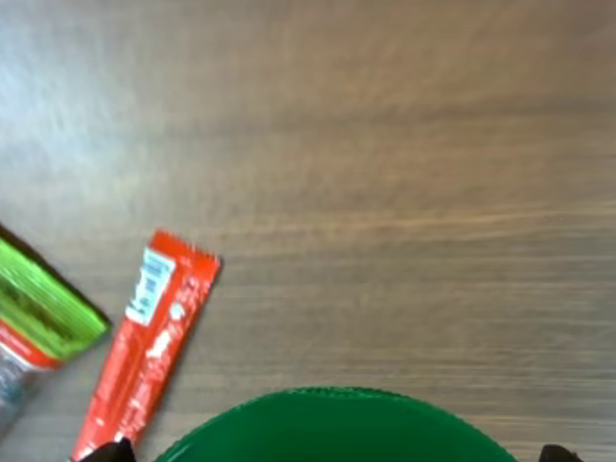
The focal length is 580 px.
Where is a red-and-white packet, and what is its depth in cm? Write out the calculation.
Location: (179, 269)
Opposite edges: (113, 344), (171, 368)
Size in the image = √((171 - 113)² + (368 - 344)²) = 63 px
True size ≈ 2.9 cm
Depth = focal length × true size / size in the image = 580 × 2.9 / 63 = 26.7 cm
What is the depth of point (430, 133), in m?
0.249
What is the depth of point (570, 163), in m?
0.245
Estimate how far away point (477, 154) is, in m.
0.249
